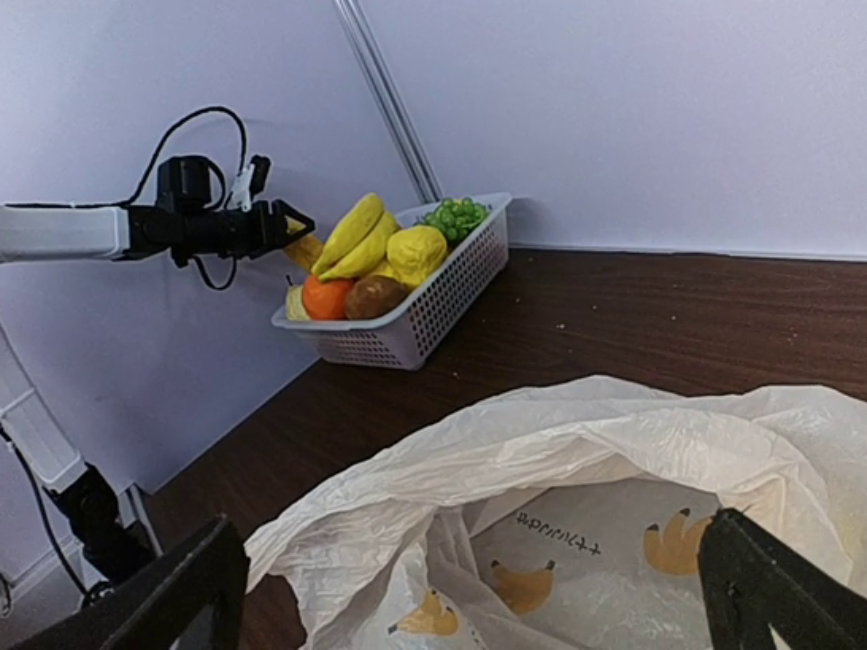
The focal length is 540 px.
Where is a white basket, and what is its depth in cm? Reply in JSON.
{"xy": [397, 340], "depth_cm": 64.4}
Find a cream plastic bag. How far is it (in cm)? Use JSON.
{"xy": [534, 522], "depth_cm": 40.4}
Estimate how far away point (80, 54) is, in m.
0.588
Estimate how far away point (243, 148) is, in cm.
78.3
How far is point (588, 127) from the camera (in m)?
0.713
